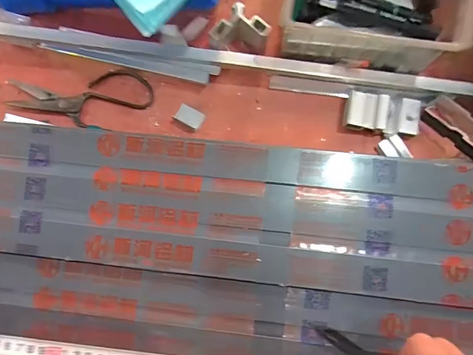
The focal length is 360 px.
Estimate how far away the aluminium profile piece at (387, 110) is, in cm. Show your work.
Endpoints: (344, 108), (420, 118)
Physical size ≈ 9.1 cm
Size in pixels = √((420 - 344)² + (118 - 108)²) = 77 px
Depth = focal length × physical size / size in pixels = 360 × 9.1 / 77 = 42.5 cm
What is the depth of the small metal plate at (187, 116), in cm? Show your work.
Endpoints: (177, 109), (202, 124)
Physical size ≈ 3.7 cm
Size in pixels = √((202 - 177)² + (124 - 109)²) = 29 px
Depth = focal length × physical size / size in pixels = 360 × 3.7 / 29 = 45.9 cm
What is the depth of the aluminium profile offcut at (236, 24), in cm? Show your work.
Endpoints: (209, 31), (271, 30)
Physical size ≈ 7.5 cm
Size in pixels = √((271 - 209)² + (31 - 30)²) = 62 px
Depth = focal length × physical size / size in pixels = 360 × 7.5 / 62 = 43.5 cm
